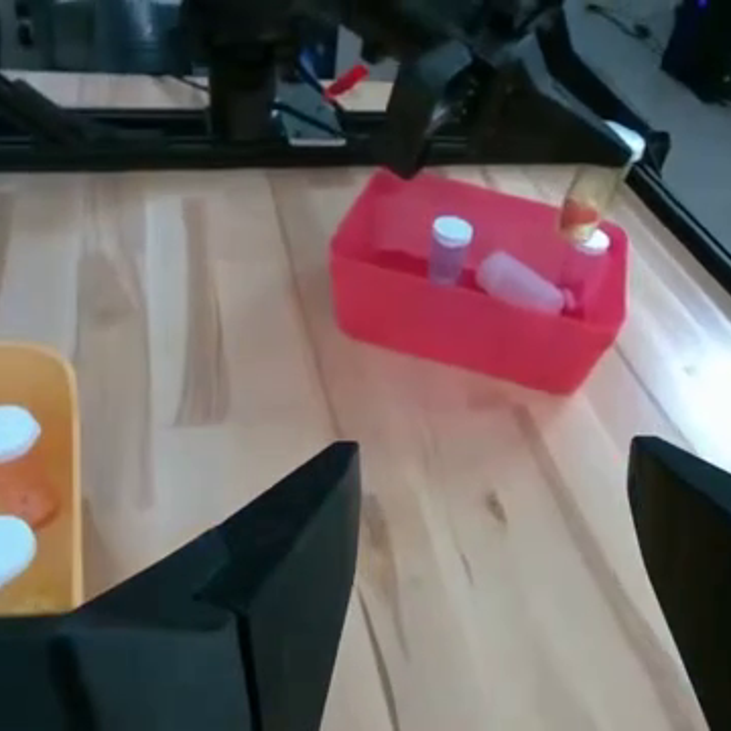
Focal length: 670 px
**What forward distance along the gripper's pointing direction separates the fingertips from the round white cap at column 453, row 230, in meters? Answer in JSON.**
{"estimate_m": 0.344}

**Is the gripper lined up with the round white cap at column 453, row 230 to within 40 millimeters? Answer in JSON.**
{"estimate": true}

